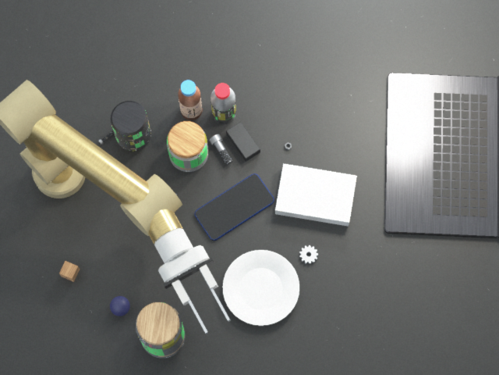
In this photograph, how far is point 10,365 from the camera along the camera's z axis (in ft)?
8.931

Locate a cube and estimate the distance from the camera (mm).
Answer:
(69,271), 2745 mm

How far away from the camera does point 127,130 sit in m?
2.741

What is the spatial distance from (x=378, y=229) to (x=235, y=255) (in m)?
0.298

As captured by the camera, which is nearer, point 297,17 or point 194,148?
point 194,148

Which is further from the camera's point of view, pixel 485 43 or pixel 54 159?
pixel 485 43

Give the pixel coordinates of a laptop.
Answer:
[442,155]

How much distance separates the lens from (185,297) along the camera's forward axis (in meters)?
2.585

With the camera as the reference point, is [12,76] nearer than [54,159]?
No

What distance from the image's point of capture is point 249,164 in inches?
111.60

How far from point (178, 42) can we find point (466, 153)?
64.9 cm

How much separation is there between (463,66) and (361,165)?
1.014 ft

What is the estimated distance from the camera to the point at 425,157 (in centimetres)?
282.4

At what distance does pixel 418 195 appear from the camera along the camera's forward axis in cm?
280.1

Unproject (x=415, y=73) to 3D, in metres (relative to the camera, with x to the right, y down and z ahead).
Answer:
(0.350, -0.241, 2.888)

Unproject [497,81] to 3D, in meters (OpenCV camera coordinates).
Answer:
(0.519, -0.221, 2.869)

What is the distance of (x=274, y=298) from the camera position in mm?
2752

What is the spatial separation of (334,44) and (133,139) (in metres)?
0.485

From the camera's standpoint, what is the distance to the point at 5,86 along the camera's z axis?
2886mm
